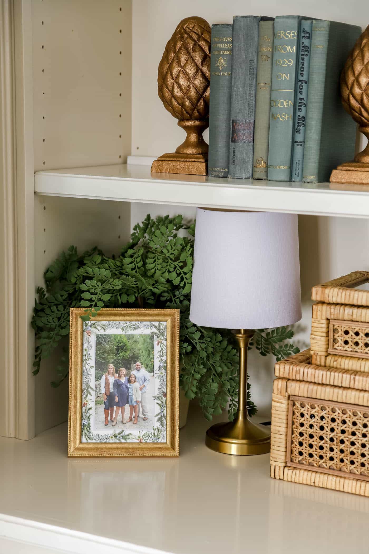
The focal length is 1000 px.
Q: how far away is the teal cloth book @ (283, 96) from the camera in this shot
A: 132 cm
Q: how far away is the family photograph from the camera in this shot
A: 143 cm
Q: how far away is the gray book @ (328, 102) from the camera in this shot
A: 133 cm
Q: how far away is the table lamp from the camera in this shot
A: 139 cm
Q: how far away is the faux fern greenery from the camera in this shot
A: 147 cm
